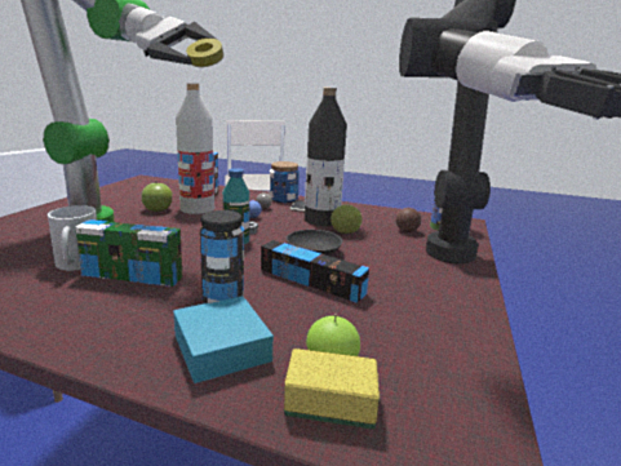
Query: Is it the case that the jar @ column 284, row 181 lies farther from the camera than pixel column 119, row 278?
Options: No | Yes
Result: Yes
Query: Is it the case that the box @ column 129, row 252 lies farther from the camera than the bottle @ column 238, row 199?
Options: Yes | No
Result: No
Query: Is it the case that pixel column 285, row 402 lies farther from the camera than pixel column 187, row 291?
Options: No | Yes
Result: No
Query: Is it the case that pixel column 360, row 271 lies farther from the camera than pixel column 183, row 247?
Options: No | Yes
Result: No
Query: Is it the case that pixel column 70, row 249 lies farther from the camera than pixel column 528, row 390?
Options: Yes | No
Result: No
Query: Give an estimate of the distance between the bottle @ column 238, row 199 and the box @ column 129, row 252.
Options: 0.030m | 0.060m | 0.119m | 0.237m
Result: 0.237m
Query: Judging from the image, how far is pixel column 70, row 249 from the jar @ column 284, row 181?
Options: 0.359m | 0.574m | 0.224m | 0.918m
Result: 0.574m
Query: How much is the distance from pixel column 183, row 247 to pixel column 119, row 278?
Options: 0.291m | 0.166m
Result: 0.166m
